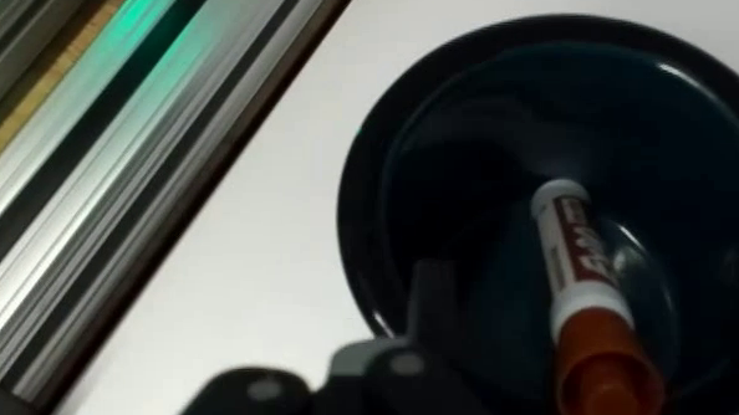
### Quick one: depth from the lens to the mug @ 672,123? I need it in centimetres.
21.6 cm

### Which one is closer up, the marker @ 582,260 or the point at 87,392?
the marker @ 582,260

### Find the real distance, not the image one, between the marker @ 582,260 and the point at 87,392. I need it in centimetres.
15.8 cm

